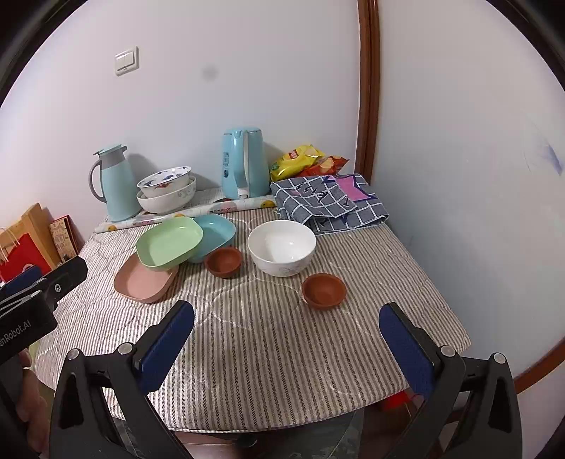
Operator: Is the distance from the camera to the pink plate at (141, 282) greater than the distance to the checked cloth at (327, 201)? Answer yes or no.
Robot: No.
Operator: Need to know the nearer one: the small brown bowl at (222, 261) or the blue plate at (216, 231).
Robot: small brown bowl
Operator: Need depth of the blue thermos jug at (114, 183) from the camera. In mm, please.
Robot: 491
